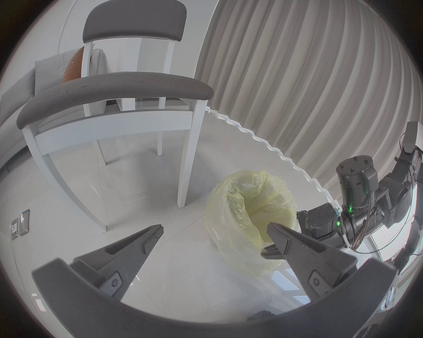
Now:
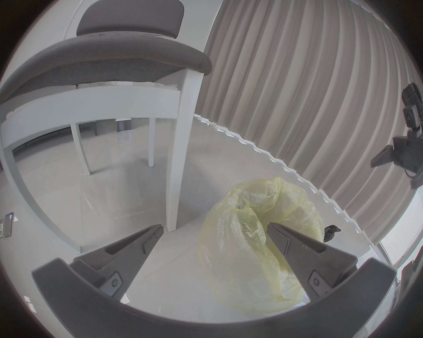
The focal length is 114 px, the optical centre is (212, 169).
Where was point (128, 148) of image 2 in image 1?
[137, 139]
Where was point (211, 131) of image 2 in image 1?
[212, 119]
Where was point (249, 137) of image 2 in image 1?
[248, 125]
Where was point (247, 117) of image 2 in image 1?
[247, 107]
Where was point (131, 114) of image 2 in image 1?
[162, 129]
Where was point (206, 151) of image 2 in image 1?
[207, 140]
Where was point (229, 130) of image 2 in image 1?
[230, 118]
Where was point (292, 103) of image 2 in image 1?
[291, 95]
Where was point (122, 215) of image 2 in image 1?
[140, 197]
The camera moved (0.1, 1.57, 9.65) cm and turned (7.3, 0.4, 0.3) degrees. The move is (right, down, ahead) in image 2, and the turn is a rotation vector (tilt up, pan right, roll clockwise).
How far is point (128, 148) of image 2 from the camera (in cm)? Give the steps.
In image 1: (137, 139)
Lens distortion: too large to triangulate
Estimated depth ≈ 64.2 cm
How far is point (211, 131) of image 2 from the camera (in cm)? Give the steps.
In image 1: (212, 119)
Lens distortion: small
Corrected for the turn = (212, 119) rotated by (-7.3, -0.4, -0.3) degrees = (211, 135)
Shift in y = 135 − 131 = 4 px, too small to triangulate
Estimated depth ≈ 140.0 cm
